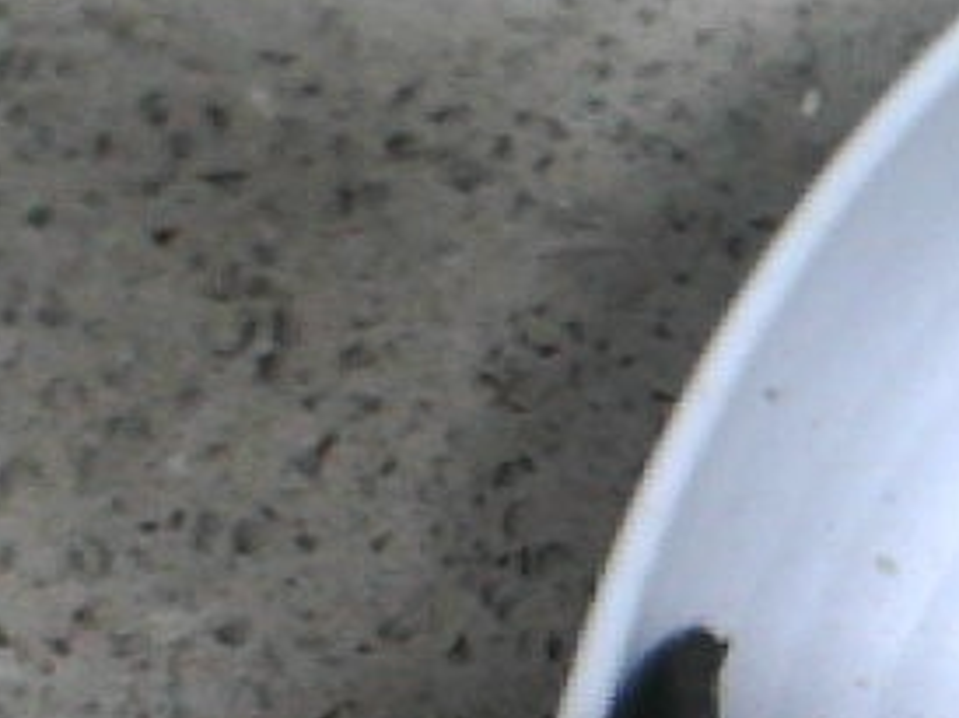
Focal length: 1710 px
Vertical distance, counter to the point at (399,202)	0 millimetres.
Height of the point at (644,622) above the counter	19 millimetres.
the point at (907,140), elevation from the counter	15 millimetres.
